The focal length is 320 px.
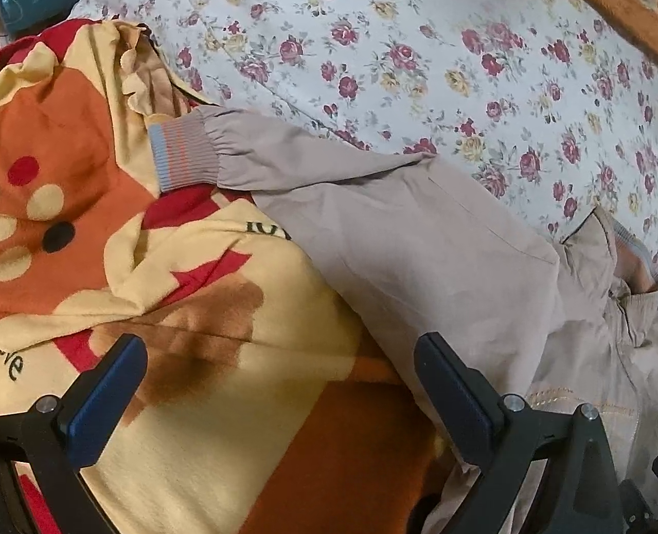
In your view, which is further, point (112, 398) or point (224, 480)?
point (224, 480)

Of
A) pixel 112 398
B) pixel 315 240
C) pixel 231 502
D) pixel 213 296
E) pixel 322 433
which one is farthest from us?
pixel 315 240

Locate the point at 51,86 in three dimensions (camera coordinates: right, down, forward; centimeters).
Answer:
(-25.2, -16.7, 17.3)

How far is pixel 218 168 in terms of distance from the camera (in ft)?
0.740

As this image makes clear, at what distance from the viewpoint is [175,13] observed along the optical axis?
25.3 centimetres

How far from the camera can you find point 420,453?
0.468 ft

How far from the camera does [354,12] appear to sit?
24.0 cm

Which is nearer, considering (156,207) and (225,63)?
(156,207)

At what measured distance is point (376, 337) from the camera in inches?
6.62

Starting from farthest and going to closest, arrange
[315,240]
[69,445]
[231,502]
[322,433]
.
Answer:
[315,240] → [322,433] → [231,502] → [69,445]

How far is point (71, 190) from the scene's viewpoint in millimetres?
194

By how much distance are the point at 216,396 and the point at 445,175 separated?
0.785ft

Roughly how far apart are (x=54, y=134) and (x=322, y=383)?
0.288 metres

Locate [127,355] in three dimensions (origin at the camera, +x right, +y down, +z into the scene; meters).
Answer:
(-0.063, 0.030, 0.084)

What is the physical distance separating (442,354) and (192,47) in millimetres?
370

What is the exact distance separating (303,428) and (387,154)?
0.718ft

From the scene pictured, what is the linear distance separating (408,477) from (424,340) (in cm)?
8.8

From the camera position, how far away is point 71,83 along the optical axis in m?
0.187

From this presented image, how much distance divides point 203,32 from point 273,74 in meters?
0.105

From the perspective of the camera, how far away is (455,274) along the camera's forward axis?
0.663 feet

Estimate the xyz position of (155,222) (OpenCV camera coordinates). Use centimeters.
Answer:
(-13.0, -3.2, 21.2)

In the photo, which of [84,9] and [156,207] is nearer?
[156,207]

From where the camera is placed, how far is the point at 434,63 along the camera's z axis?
0.797 feet
